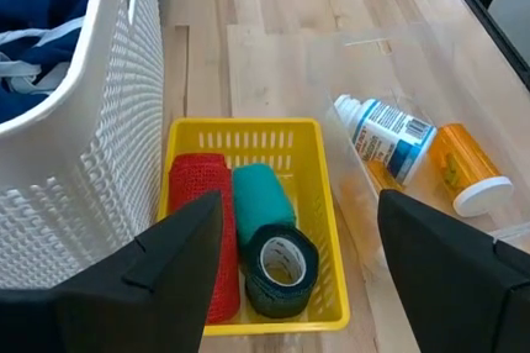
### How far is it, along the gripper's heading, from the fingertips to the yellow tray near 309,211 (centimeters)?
Around 16.8 centimeters to go.

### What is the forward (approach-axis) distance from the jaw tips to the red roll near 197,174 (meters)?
Approx. 0.146 meters.

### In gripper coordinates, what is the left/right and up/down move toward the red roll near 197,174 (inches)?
Go 2.2 inches to the left and 2.4 inches down.

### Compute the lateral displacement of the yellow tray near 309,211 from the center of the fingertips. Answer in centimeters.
Best guess: 2.2 centimeters to the right.

